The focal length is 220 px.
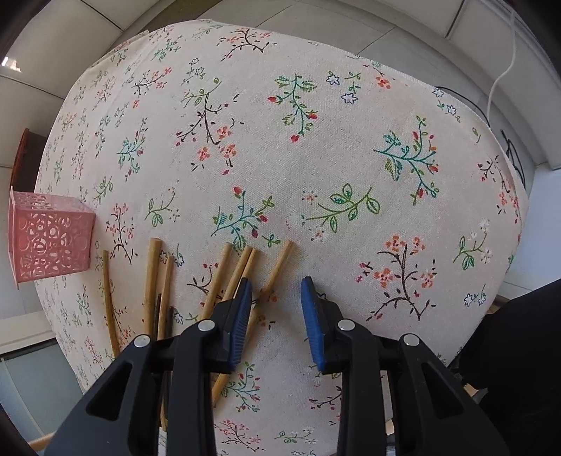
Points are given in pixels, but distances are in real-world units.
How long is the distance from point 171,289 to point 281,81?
16.8 cm

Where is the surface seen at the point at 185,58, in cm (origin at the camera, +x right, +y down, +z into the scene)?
(-9.0, -16.2, 14.4)

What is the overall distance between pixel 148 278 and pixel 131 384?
0.117m

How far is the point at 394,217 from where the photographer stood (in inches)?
4.41

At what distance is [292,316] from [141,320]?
13.5 cm

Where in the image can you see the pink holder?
(49, 238)

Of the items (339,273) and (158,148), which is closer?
(339,273)

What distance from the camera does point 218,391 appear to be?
0.134m

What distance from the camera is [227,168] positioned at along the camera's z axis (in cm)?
13.2

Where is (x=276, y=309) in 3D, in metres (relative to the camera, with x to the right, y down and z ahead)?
(-0.002, 0.049, 0.125)

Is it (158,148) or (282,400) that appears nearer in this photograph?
(282,400)

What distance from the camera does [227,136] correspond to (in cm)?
13.3

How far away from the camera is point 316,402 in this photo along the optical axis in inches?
4.66

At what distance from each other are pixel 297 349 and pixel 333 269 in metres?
0.057

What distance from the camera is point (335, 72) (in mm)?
117

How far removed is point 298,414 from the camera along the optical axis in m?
0.121

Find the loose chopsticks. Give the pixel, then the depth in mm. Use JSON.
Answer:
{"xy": [240, 269], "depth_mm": 128}

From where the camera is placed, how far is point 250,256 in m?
0.128
